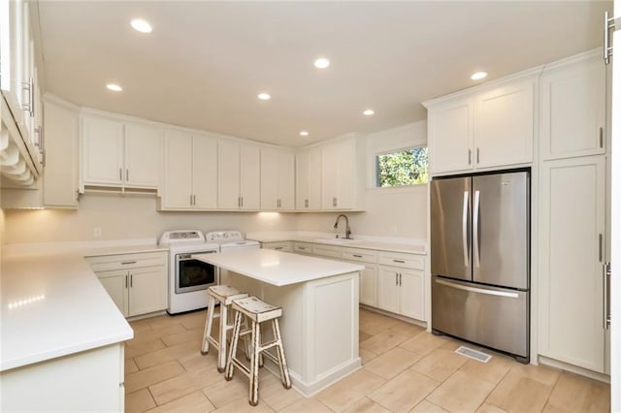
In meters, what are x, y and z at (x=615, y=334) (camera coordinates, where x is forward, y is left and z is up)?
(1.23, -1.26, -0.53)

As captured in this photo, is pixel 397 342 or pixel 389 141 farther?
pixel 389 141

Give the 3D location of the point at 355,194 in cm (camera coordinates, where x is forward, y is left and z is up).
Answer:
(442, -67, 18)

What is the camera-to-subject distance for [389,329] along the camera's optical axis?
336cm

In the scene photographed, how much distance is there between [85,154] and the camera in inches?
134

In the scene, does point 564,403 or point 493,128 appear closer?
point 564,403

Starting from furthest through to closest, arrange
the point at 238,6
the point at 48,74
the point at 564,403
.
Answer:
1. the point at 48,74
2. the point at 564,403
3. the point at 238,6

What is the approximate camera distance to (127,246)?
3.87 metres

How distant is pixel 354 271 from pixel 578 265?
1.77 m

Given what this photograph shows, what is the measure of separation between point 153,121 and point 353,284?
10.8 ft

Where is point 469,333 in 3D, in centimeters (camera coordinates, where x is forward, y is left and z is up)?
(288, -154, -124)

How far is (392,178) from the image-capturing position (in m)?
4.34

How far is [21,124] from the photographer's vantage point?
1.16 metres

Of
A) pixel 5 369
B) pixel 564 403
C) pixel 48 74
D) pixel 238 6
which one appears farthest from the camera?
pixel 48 74

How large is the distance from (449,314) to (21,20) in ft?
12.1

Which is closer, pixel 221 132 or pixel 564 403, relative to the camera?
pixel 564 403

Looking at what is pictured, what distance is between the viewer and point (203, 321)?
3611 mm

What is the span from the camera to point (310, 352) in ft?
7.14

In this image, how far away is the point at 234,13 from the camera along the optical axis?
5.82ft

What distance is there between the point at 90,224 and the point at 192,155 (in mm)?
1528

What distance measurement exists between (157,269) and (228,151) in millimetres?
1959

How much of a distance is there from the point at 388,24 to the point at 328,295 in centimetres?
193

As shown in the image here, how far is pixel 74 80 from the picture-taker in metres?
2.65
